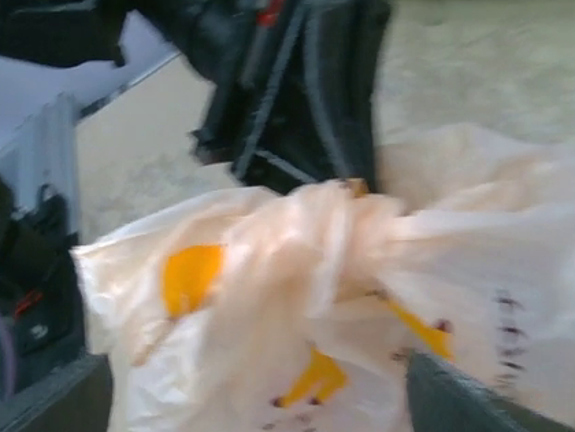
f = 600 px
<question>Depth-wise, the spot at pixel x=256, y=343 or the spot at pixel x=542, y=62: which comes first?</question>
<answer>The spot at pixel x=256, y=343.</answer>
<question>How far are the spot at pixel x=197, y=59 and the spot at pixel x=256, y=343 from each other, in cm?</question>
<answer>14.5 centimetres.</answer>
<question>Could you check which is nearer to the camera, the spot at pixel x=452, y=3 or the spot at pixel x=197, y=59?</question>
<answer>The spot at pixel x=197, y=59.</answer>
<question>Could you estimate how far the spot at pixel x=414, y=313 is from the camera, in cm?</question>
<answer>24.1 centimetres.</answer>
<question>How much more distant than the spot at pixel x=423, y=195 is the spot at pixel x=453, y=113, in cm?</question>
<answer>21.4 centimetres.</answer>
<question>What distance separates the spot at pixel x=414, y=313 from the spot at pixel x=452, y=3, in cm?</question>
<answer>42.6 centimetres.</answer>
<question>Distance from the spot at pixel x=423, y=195 to the spot at pixel x=542, y=62, in cm?</question>
<answer>26.8 centimetres.</answer>
